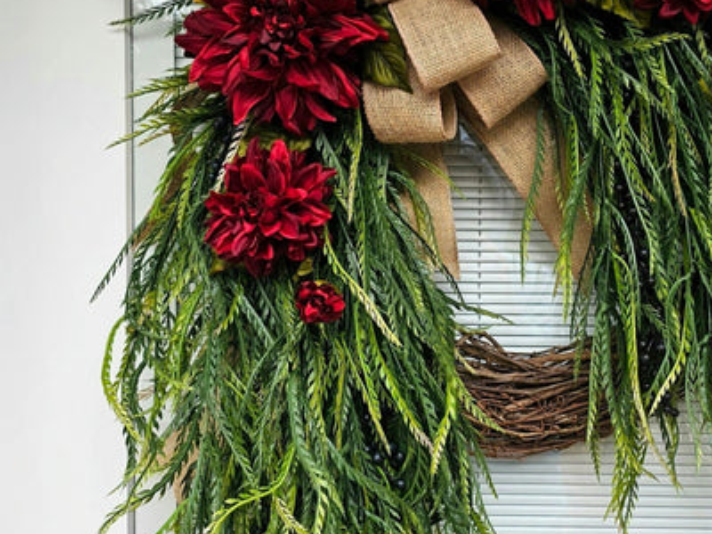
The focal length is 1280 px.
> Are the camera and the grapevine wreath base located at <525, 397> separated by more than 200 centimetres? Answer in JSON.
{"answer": false}
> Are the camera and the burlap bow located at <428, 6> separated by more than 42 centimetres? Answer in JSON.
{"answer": true}
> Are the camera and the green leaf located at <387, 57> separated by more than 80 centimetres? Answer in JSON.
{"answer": true}
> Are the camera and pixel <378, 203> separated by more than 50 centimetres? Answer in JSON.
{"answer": true}
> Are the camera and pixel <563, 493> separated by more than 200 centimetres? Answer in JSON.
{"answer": false}
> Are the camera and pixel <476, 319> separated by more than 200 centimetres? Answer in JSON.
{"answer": false}
